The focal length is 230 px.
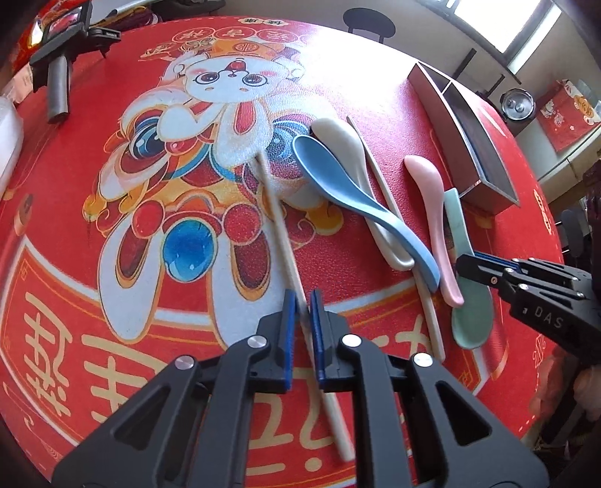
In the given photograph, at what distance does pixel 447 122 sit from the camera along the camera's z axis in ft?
0.700

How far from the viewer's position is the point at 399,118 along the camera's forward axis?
23.2 centimetres

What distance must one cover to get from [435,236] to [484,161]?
197mm

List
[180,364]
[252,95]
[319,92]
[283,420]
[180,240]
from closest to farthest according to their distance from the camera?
[180,364] → [283,420] → [180,240] → [252,95] → [319,92]

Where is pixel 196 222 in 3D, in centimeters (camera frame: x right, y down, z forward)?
(-6.6, -1.2, 13.5)

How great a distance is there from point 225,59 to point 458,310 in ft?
1.201

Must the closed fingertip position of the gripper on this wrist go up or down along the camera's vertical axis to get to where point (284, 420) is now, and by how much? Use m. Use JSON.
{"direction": "down", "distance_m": 0.068}

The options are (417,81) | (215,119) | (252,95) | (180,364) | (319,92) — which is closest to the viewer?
(180,364)

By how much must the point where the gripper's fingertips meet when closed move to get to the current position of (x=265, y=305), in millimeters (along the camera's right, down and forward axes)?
(-20, 2, -4)

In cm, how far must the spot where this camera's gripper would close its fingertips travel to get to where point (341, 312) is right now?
2.7

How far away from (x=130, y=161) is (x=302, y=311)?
170mm

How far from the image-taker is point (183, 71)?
0.191 metres

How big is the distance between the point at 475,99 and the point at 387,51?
0.984ft

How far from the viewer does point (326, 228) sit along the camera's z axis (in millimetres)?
153

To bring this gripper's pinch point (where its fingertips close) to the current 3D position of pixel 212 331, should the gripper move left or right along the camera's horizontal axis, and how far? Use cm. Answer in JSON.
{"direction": "left", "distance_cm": 4.8}

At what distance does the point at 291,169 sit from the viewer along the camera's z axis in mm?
165

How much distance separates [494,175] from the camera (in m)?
0.219

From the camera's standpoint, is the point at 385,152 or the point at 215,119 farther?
the point at 385,152

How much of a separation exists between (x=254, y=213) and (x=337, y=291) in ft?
0.236

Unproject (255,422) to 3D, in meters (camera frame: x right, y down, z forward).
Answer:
(-0.025, 0.103, 0.100)

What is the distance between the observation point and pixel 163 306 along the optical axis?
113 mm

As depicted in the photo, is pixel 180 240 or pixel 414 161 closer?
pixel 180 240

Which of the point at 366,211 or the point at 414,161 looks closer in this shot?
the point at 366,211

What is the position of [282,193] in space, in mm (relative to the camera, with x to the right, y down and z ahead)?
(-12, -32, 156)

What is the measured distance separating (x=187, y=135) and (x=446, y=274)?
0.764 ft

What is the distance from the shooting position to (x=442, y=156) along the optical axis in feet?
0.737

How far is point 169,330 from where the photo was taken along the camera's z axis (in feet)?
0.357
